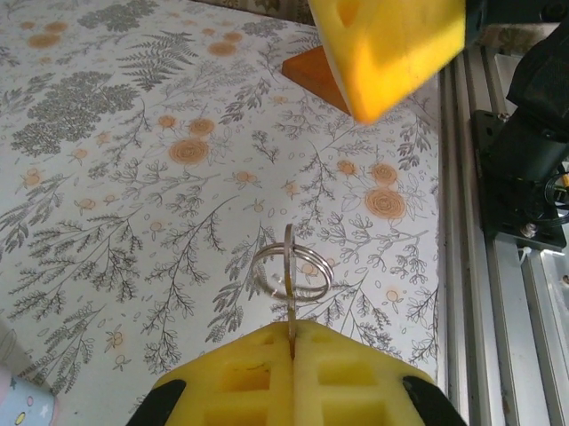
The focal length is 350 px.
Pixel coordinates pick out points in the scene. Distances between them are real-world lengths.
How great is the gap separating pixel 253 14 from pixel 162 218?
1.425 ft

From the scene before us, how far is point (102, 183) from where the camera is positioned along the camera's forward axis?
1.044ft

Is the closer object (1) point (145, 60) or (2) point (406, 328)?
(2) point (406, 328)

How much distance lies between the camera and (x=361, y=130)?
0.400 metres

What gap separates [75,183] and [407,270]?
30.6 cm

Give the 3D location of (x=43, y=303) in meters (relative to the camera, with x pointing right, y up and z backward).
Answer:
(-0.175, -0.064, -0.245)

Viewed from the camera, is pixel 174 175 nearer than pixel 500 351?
No

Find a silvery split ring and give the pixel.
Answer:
(292, 273)

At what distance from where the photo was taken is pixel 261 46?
505 millimetres

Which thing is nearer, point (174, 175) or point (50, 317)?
point (50, 317)

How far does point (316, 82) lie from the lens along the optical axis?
43.0 centimetres

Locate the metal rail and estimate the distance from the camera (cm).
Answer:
(471, 266), 29.7 cm

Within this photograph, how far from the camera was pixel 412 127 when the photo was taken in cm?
41.2

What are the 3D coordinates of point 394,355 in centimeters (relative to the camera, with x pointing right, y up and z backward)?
(7.5, -10.0, -24.3)

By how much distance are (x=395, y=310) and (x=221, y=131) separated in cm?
25.2

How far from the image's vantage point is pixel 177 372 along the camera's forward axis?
6.5 cm

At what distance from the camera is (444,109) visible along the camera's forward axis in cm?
44.6

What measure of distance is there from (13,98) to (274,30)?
36.2 centimetres

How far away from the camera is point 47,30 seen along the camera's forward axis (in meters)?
0.482
